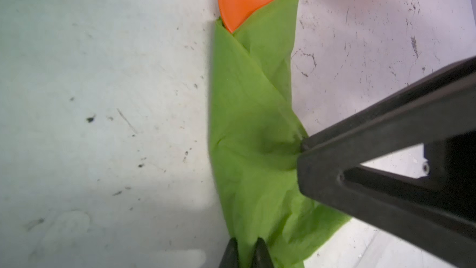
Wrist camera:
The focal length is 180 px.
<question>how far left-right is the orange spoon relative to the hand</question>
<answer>left 2 mm</answer>
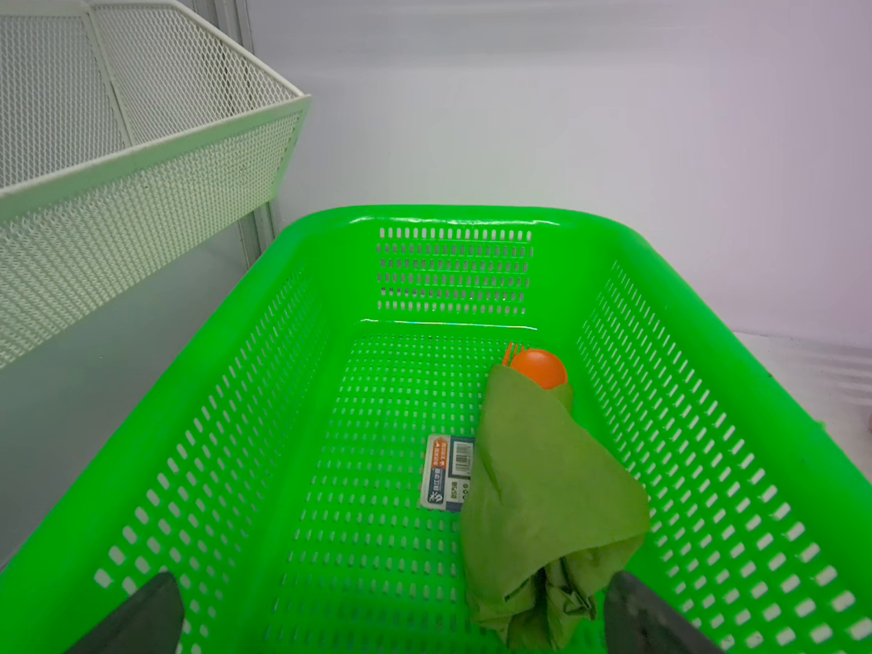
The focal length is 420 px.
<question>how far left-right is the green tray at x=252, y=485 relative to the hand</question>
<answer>left 75 mm</answer>
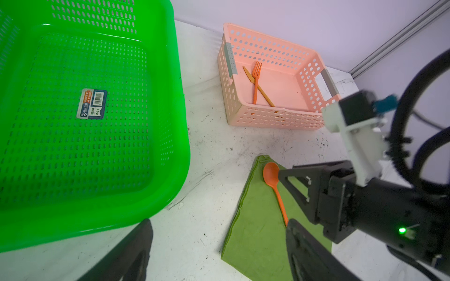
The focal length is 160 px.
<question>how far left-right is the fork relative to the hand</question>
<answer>right 106 mm</answer>
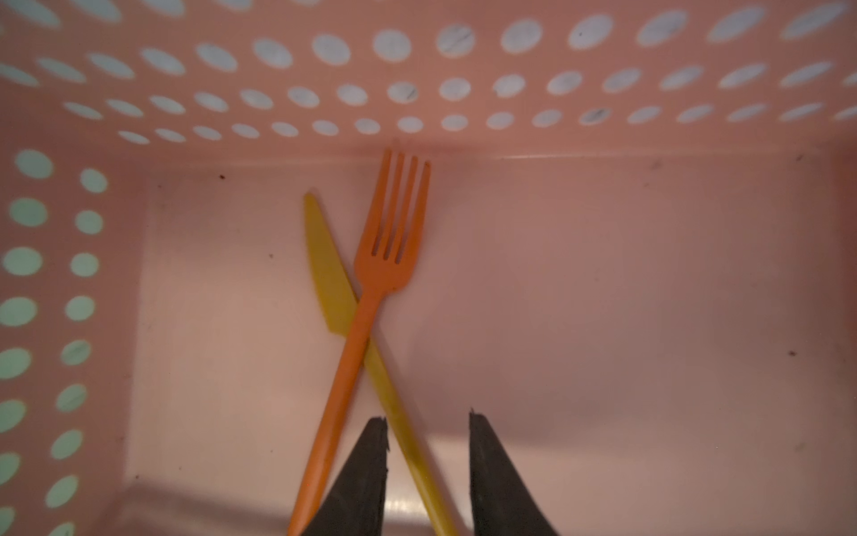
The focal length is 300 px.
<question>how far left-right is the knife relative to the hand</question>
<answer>left 33 mm</answer>
